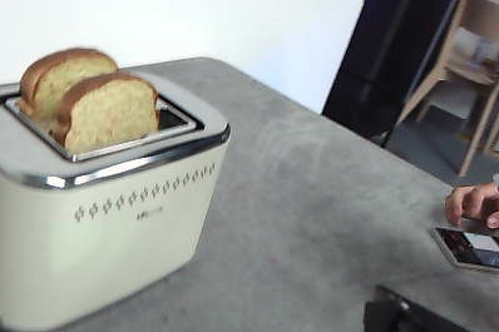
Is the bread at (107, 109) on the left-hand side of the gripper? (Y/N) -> Y
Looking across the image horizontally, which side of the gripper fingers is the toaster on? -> left
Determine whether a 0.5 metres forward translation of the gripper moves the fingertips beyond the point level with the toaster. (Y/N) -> Y
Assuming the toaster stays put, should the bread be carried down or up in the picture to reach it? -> down
